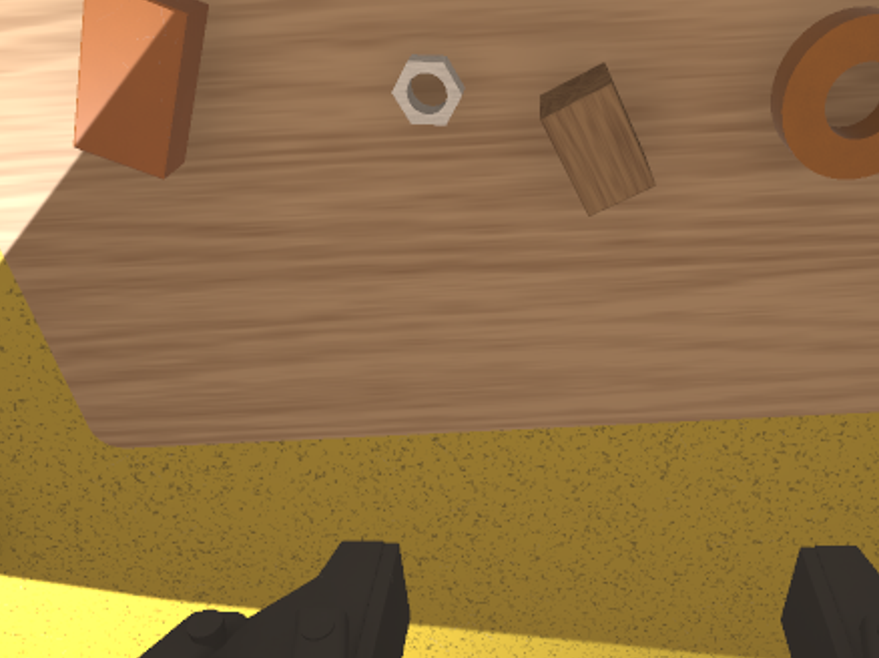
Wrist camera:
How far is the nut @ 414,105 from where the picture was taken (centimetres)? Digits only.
32.2
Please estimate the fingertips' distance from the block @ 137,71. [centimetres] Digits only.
29.1
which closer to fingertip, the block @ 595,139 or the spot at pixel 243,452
block @ 595,139
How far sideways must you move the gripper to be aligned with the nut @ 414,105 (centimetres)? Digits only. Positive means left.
6.9
